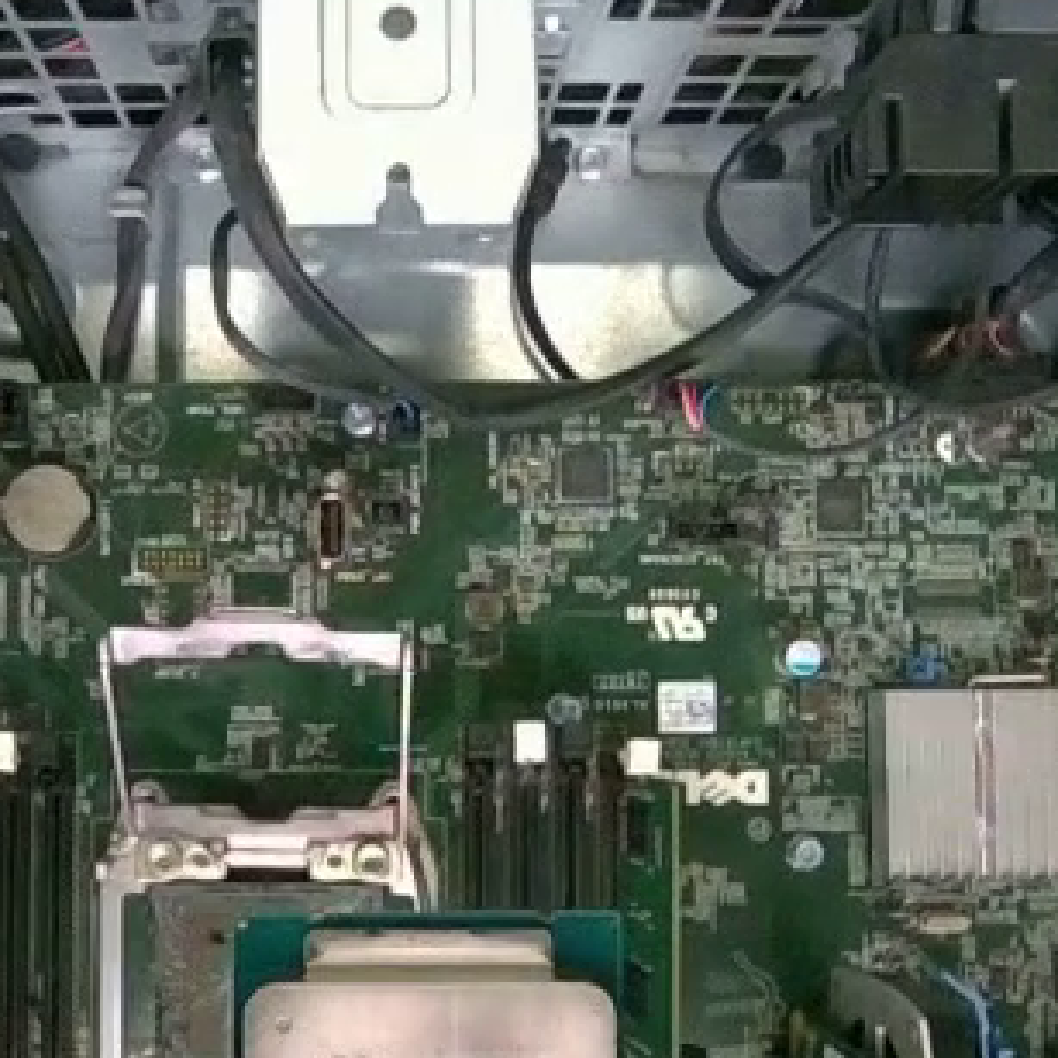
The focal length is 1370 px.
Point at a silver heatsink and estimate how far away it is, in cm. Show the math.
Location: (977, 787)
Endpoints: (978, 684), (978, 877)
Apparent span = 877 - 684 = 193 px
True span ~ 4.2 cm
Depth = focal length * true span / apparent span = 1370 * 4.2 / 193 = 29.8 cm
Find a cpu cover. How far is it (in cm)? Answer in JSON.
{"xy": [256, 639], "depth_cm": 31.1}
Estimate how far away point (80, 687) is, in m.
0.31
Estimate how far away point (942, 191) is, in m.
0.25
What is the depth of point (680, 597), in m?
0.31
